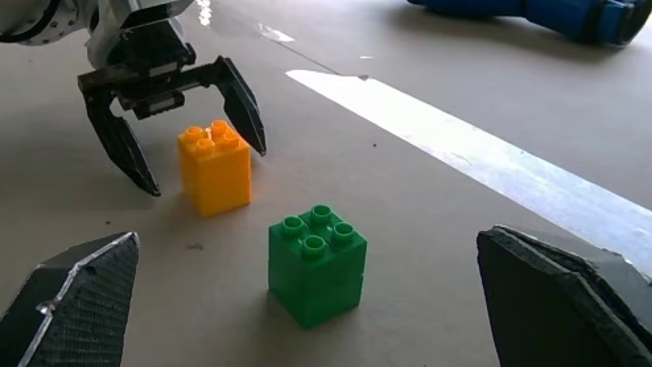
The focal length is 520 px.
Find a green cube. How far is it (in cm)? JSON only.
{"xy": [318, 254], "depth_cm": 20.5}
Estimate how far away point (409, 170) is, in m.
0.321
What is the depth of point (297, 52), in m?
0.495
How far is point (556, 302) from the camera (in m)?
0.073
